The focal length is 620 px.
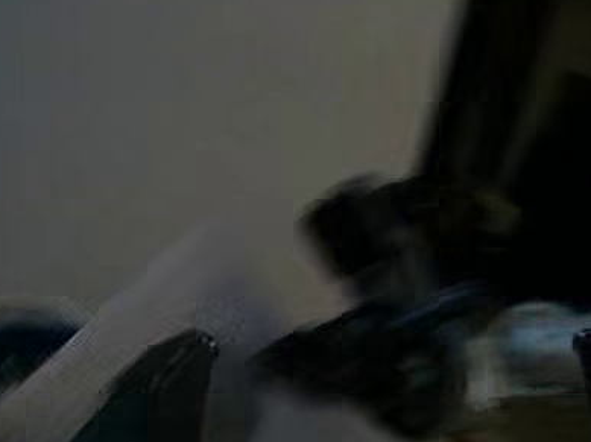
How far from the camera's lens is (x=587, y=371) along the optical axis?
107 mm

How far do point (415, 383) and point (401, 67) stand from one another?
651 mm

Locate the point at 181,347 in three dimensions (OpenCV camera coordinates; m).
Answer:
(-0.018, 0.020, 0.097)

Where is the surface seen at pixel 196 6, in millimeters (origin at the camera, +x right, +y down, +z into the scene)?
(-134, -293, 887)

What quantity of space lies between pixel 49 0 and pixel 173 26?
0.176m

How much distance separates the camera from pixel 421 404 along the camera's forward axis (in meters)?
0.305

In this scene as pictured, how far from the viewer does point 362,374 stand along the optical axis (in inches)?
11.45

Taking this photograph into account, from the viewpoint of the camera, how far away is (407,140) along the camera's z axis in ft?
2.943

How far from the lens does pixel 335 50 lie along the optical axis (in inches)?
34.64

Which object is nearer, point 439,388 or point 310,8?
point 439,388

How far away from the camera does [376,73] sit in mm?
880

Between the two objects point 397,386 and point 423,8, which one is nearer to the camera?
point 397,386

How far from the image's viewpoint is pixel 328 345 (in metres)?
0.284

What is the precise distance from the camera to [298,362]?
0.284 m

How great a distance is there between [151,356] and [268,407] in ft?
0.656

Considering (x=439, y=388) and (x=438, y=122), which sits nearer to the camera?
(x=439, y=388)

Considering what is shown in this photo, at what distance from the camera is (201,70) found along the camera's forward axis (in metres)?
0.906

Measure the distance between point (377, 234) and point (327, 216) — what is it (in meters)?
0.030

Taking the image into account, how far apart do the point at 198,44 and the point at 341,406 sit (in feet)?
2.330

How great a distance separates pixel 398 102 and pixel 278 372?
666mm

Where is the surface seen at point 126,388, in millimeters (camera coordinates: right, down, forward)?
(-23, 23, 86)
